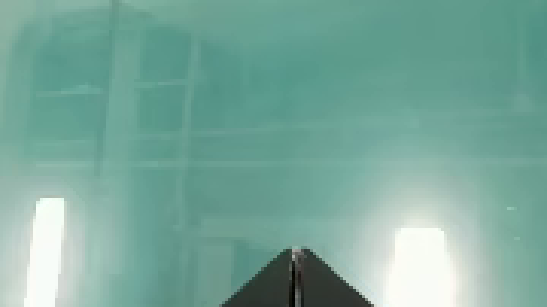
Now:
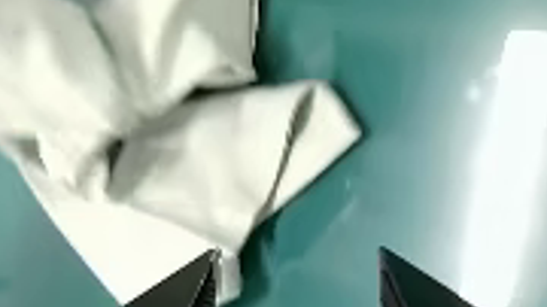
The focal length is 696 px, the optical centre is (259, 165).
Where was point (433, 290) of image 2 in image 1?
on the gripper
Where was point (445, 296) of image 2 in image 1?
on the gripper
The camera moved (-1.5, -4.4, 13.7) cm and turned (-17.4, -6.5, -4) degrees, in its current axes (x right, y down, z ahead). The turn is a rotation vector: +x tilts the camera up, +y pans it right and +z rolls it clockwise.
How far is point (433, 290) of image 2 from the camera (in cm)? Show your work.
Match in image 1: it moves with the camera, so can't triangulate
Estimated depth ≈ 13.8 cm
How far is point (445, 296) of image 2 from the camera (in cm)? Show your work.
Match in image 1: it moves with the camera, so can't triangulate
Estimated depth ≈ 13.5 cm
